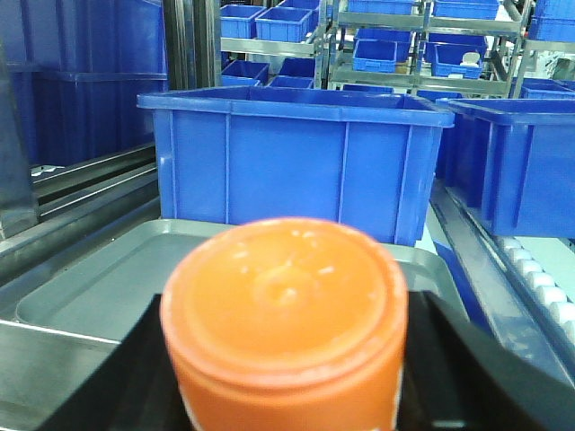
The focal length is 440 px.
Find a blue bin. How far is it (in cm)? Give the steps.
Location: (348, 156)
Endpoints: (156, 142), (431, 173)
Apparent size = √((431 - 156)² + (173 - 142)²) = 277 px
Actual size ≈ 32.7 cm
Depth = focal length · actual size / apparent size = 440 · 32.7 / 277 = 51.9 cm
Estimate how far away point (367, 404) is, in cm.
7.6
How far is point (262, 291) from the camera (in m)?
0.086
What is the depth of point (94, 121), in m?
0.856
